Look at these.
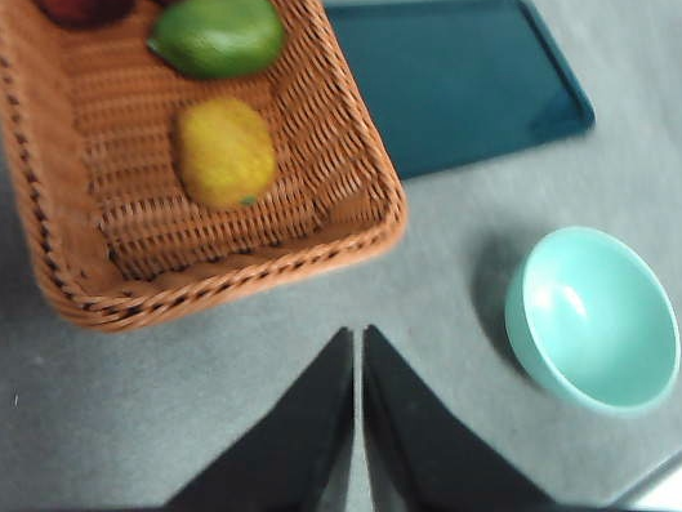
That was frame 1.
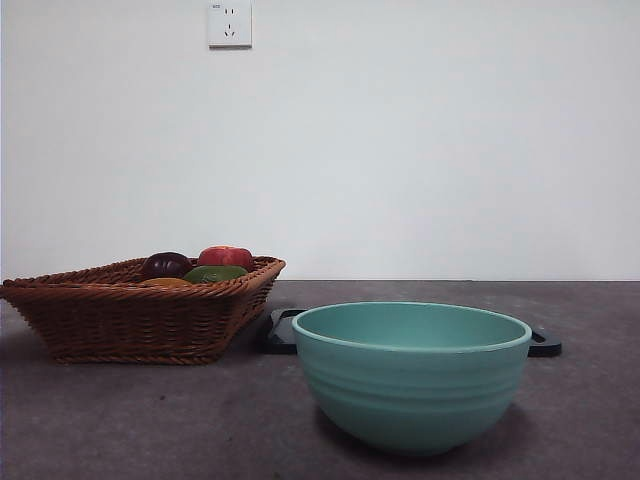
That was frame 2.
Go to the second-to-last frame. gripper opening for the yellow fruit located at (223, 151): 5.5 centimeters.
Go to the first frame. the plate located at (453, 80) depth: 48.9 centimeters.
